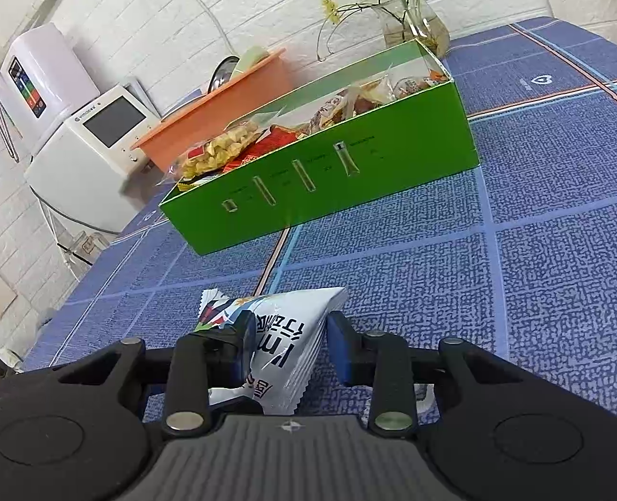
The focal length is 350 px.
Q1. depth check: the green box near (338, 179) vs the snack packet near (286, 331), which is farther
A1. the green box

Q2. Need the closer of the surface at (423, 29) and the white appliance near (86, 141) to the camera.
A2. the surface at (423, 29)

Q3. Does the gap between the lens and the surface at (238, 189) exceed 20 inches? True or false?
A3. false

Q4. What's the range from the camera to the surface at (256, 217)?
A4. 31.0 centimeters

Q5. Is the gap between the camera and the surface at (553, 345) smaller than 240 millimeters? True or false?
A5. true

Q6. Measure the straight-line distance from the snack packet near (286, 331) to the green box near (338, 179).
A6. 16.4 centimeters

